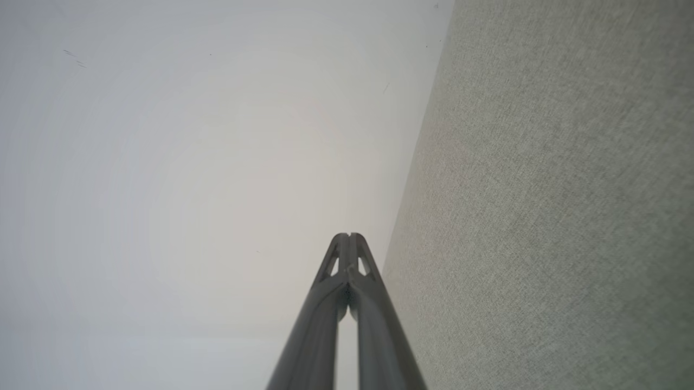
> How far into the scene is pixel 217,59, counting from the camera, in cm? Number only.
41.3
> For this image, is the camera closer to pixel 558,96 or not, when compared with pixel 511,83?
yes
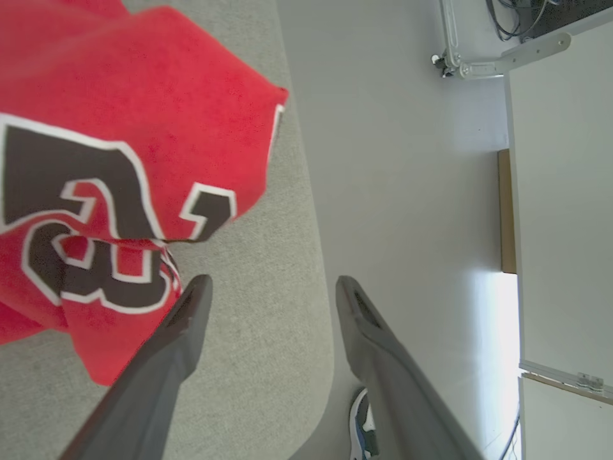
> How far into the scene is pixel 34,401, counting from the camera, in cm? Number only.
13.9
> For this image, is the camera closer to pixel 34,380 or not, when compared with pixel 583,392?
yes
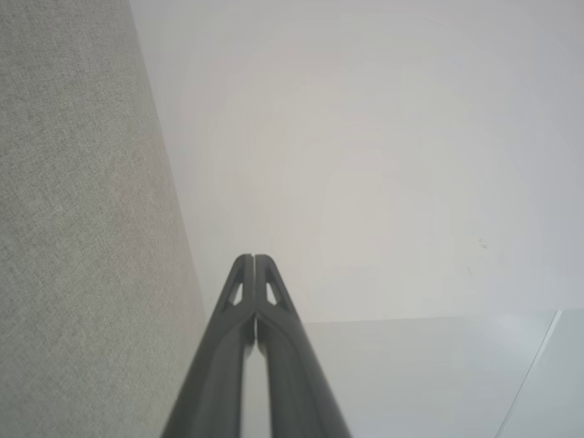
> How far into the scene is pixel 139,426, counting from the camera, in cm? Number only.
28.1
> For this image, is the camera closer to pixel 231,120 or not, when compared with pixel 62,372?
no
